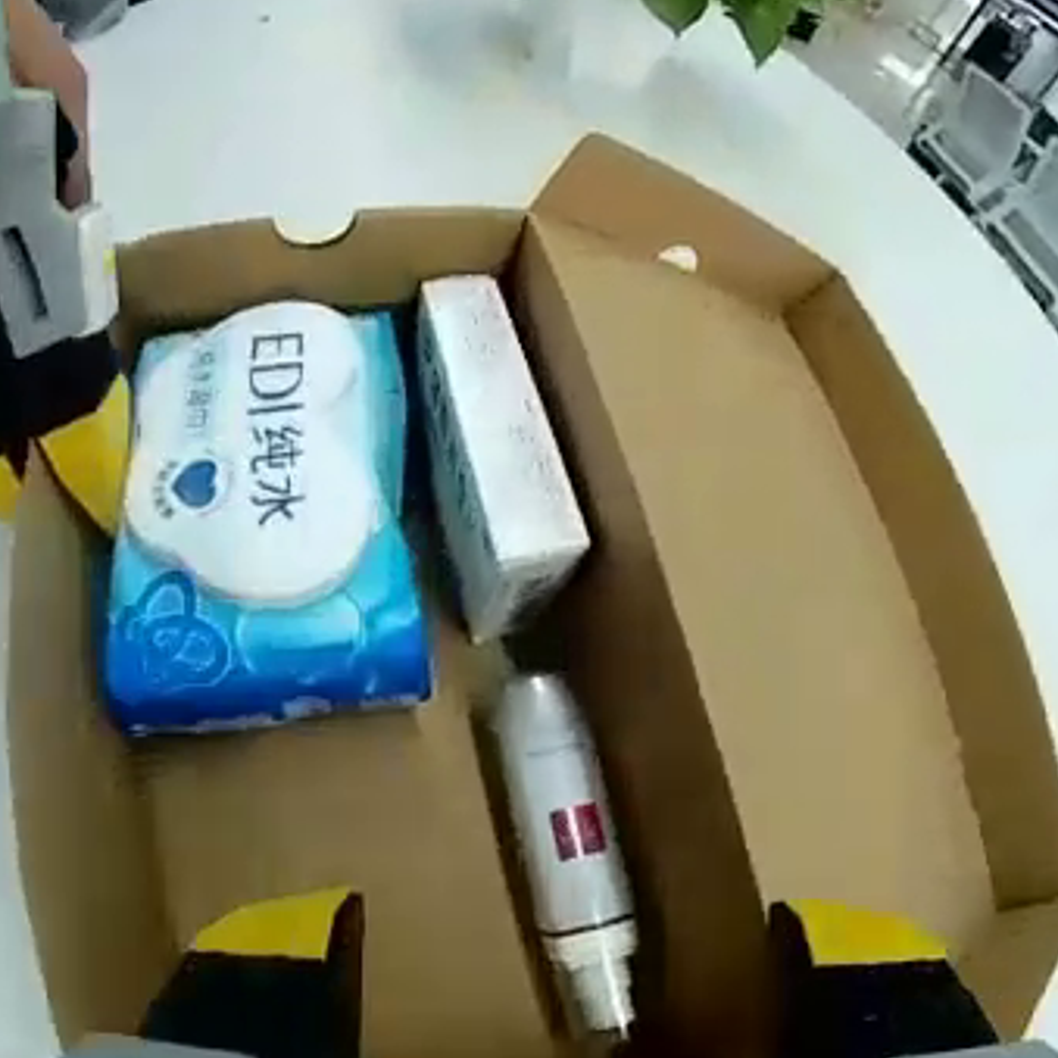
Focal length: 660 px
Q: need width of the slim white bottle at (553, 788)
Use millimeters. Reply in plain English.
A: For the slim white bottle at (553, 788), the width is 28 mm.
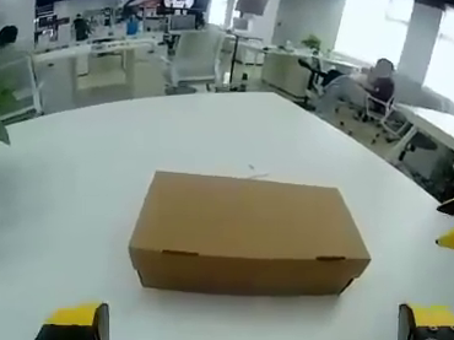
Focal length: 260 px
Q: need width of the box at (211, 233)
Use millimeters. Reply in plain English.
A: For the box at (211, 233), the width is 168 mm.
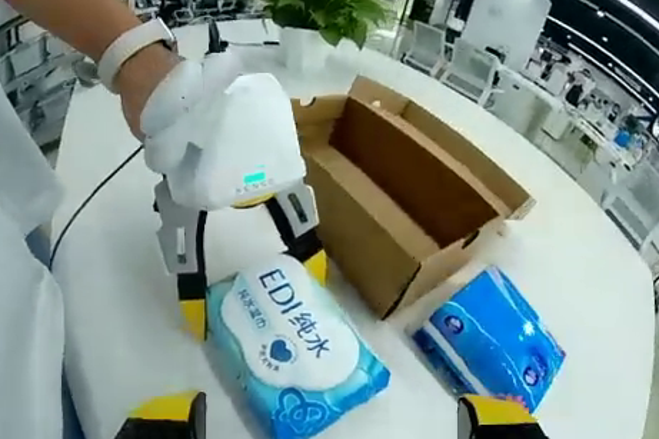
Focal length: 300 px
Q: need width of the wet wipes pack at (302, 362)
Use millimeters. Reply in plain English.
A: For the wet wipes pack at (302, 362), the width is 89 mm.
